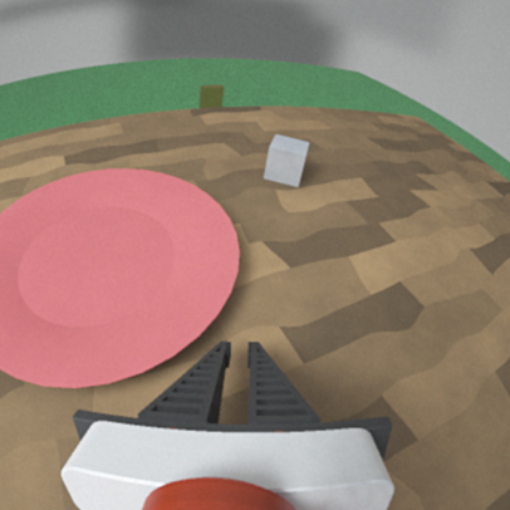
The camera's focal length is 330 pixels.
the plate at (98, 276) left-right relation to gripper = left
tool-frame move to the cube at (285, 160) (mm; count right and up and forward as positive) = [+39, +122, +172]
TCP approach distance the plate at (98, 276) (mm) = 42
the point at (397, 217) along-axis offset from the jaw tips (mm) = 170
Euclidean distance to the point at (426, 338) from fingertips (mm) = 145
